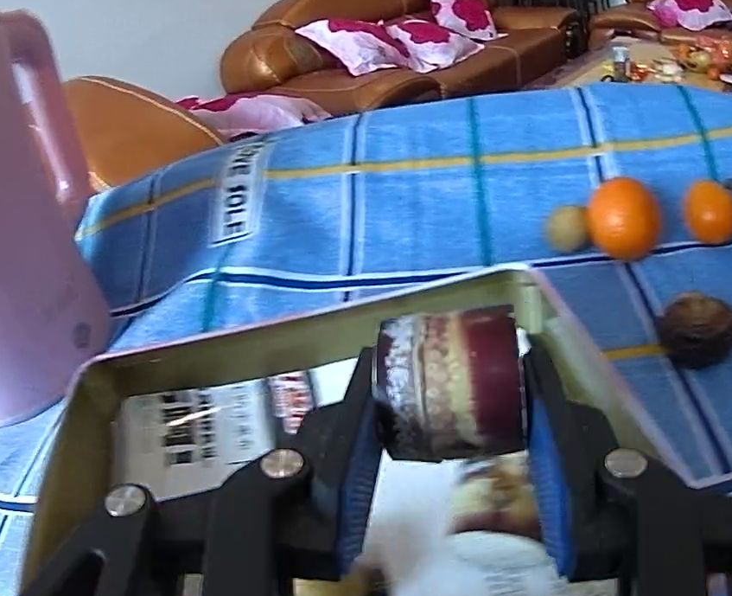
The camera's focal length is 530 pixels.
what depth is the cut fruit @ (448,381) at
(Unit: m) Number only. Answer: 0.099
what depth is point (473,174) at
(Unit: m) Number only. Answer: 0.316
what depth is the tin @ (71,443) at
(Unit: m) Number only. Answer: 0.183
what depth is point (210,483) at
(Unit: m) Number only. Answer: 0.202
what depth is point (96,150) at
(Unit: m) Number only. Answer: 0.908
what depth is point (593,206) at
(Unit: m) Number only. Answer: 0.259
